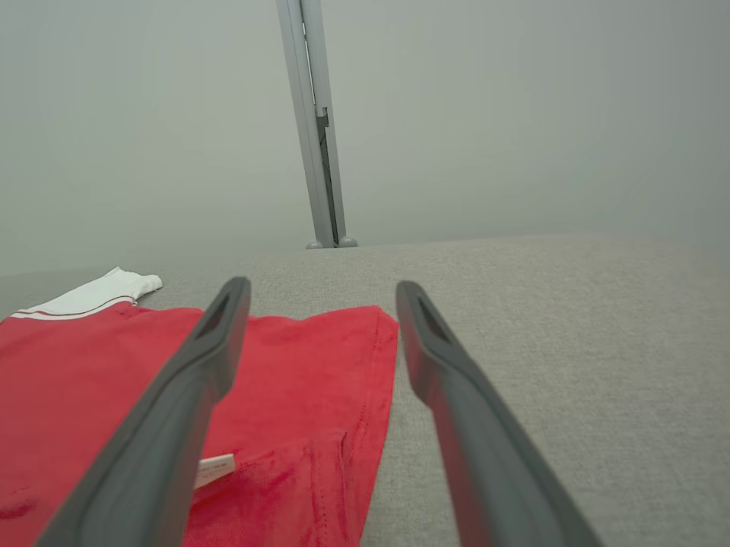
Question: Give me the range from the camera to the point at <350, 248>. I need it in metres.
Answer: 0.461

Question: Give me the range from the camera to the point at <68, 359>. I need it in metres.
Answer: 0.287

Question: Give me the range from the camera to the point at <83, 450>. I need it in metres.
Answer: 0.216

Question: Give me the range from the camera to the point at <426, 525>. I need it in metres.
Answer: 0.181

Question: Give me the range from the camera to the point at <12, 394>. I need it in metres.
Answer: 0.258

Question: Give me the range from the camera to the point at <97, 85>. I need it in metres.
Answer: 0.625

